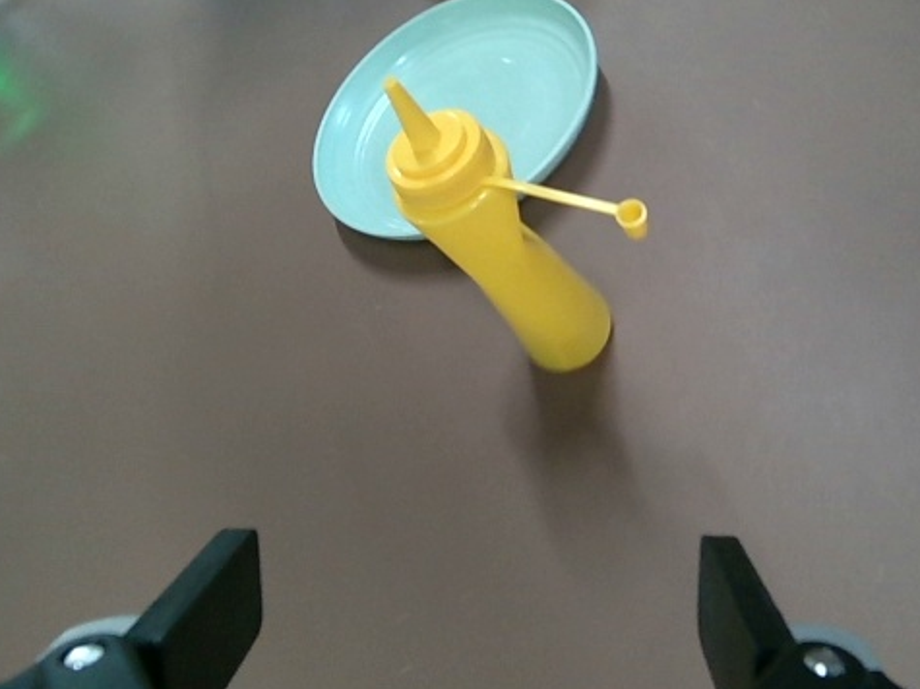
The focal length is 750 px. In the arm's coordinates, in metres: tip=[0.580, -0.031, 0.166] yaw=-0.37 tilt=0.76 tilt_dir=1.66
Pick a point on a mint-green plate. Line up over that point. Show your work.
Mint-green plate: pixel (502, 53)
Spot straight below the gripper: (669, 628)
Error right in the image ~ -0.073 m
Error up in the image ~ 0.357 m
Image right, in the arm's axes = (cos(yaw), sin(yaw)) = (cos(-0.37), sin(-0.37)) = (0.932, -0.362)
Image up, in the arm's axes = (-sin(yaw), cos(yaw)) = (0.362, 0.932)
Move = error right * image right + error up * image up = -0.073 * (0.932, -0.362) + 0.357 * (0.362, 0.932) = (0.061, 0.359) m
Goal = tip + move = (0.580, -0.031) + (0.061, 0.359) = (0.641, 0.328) m
Distance to move = sqrt(0.061**2 + 0.359**2) = 0.364 m
Lined up to begin with (within 0.02 m)? 0.364 >= 0.02, so no
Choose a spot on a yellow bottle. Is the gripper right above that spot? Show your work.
Yellow bottle: pixel (446, 163)
Spot straight below the gripper: (669, 628)
Error right in the image ~ -0.028 m
Error up in the image ~ 0.136 m
Image right, in the arm's axes = (cos(yaw), sin(yaw)) = (cos(-0.37), sin(-0.37)) = (0.932, -0.362)
Image up, in the arm's axes = (-sin(yaw), cos(yaw)) = (0.362, 0.932)
Move = error right * image right + error up * image up = -0.028 * (0.932, -0.362) + 0.136 * (0.362, 0.932) = (0.023, 0.137) m
Goal = tip + move = (0.580, -0.031) + (0.023, 0.137) = (0.603, 0.106) m
Distance to move = sqrt(0.023**2 + 0.137**2) = 0.139 m
Lined up (within 0.02 m)? 0.139 >= 0.02, so no
